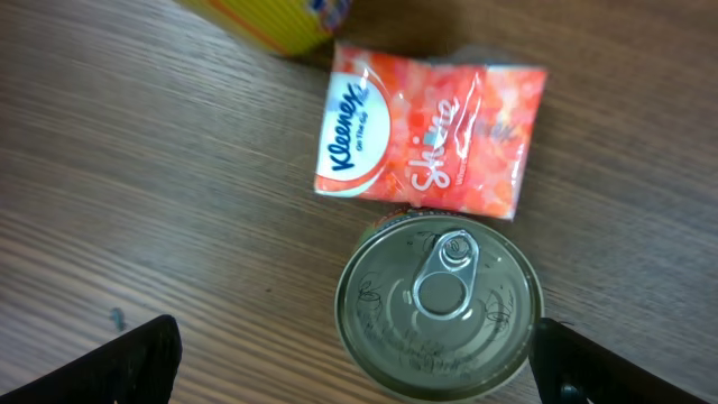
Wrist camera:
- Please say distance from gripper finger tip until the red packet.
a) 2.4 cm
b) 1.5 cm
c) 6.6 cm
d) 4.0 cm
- c
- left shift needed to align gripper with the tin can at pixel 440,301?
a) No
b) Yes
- a
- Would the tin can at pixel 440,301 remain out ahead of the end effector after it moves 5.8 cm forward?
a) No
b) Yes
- a
